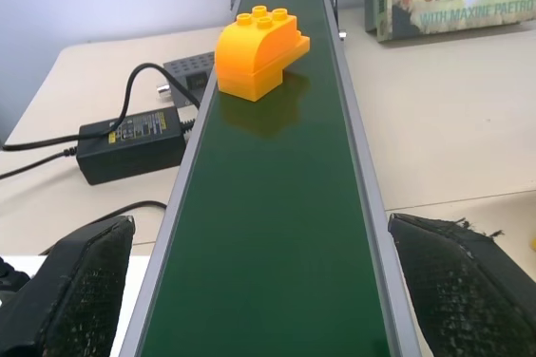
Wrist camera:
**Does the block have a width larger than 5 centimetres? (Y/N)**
Y

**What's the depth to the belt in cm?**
Somewhere near 14.8 centimetres.

